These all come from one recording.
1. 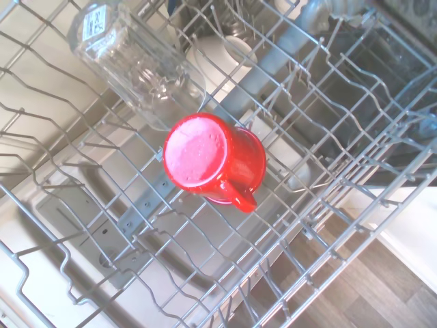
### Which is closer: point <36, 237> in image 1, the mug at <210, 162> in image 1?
the mug at <210, 162> in image 1

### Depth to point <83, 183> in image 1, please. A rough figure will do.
approximately 76 cm

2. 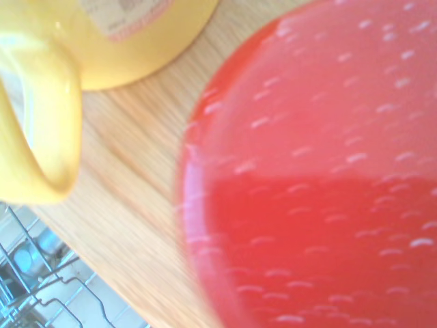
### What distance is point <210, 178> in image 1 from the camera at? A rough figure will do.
approximately 38 cm

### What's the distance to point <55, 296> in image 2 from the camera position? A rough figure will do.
approximately 44 cm

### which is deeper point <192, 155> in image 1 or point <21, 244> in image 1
point <21, 244> in image 1

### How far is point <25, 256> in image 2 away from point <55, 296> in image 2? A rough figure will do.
approximately 5 cm

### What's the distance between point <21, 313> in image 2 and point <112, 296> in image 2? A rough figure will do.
approximately 9 cm

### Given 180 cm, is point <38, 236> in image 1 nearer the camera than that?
yes

